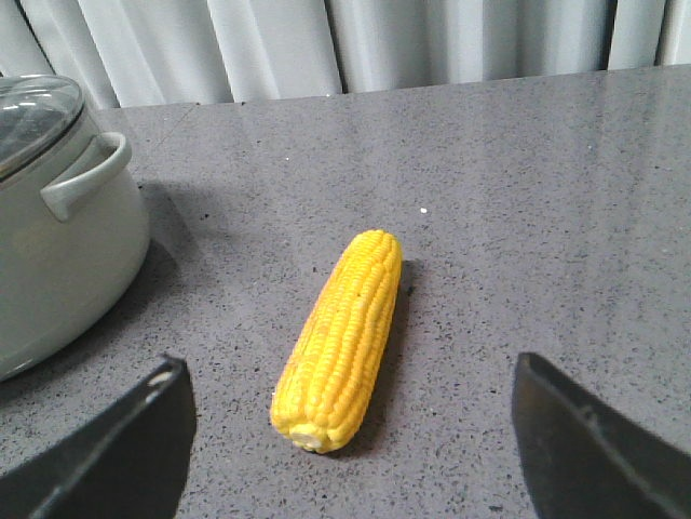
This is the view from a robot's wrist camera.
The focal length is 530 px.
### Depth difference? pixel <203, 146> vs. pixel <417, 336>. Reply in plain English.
The extra depth of pixel <203, 146> over pixel <417, 336> is 10.8in.

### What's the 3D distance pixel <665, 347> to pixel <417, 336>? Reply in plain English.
The real-world distance between pixel <665, 347> and pixel <417, 336> is approximately 5.6in.

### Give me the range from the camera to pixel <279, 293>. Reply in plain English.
The image puts pixel <279, 293> at a depth of 15.8in.

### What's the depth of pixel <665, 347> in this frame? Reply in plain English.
From the lens, pixel <665, 347> is about 12.0in away.

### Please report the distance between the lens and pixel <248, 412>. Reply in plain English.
The z-distance from the camera to pixel <248, 412> is 12.7in.

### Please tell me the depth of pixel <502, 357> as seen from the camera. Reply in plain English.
Looking through the camera, pixel <502, 357> is about 12.6in away.

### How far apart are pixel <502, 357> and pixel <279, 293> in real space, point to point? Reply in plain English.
The distance separating pixel <502, 357> and pixel <279, 293> is roughly 6.7in.

